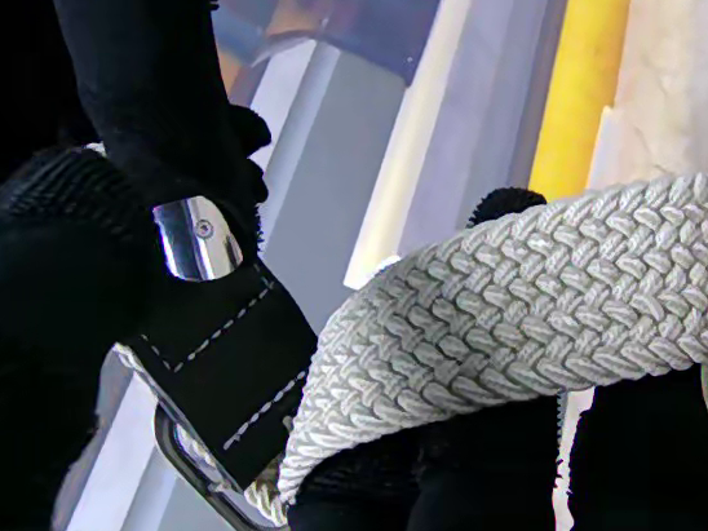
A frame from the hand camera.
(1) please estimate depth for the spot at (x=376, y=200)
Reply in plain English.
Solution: The distance from the camera to the spot at (x=376, y=200) is 51.1 centimeters.
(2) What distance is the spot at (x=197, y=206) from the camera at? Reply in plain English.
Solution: The estimated depth of the spot at (x=197, y=206) from the camera is 12.7 centimeters.
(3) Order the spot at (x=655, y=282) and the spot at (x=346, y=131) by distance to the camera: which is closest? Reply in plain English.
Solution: Of the spot at (x=346, y=131) and the spot at (x=655, y=282), the one nearer the lens is the spot at (x=655, y=282).
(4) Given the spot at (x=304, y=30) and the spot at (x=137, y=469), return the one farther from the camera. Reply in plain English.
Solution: Comparing how far the spot at (x=304, y=30) and the spot at (x=137, y=469) are from the camera, the farther is the spot at (x=304, y=30).
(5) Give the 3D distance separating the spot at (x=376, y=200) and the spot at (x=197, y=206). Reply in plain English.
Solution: From the spot at (x=376, y=200) to the spot at (x=197, y=206) it is 38.8 centimeters.
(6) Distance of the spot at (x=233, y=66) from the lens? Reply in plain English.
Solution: The distance between the lens and the spot at (x=233, y=66) is 52.0 centimeters.
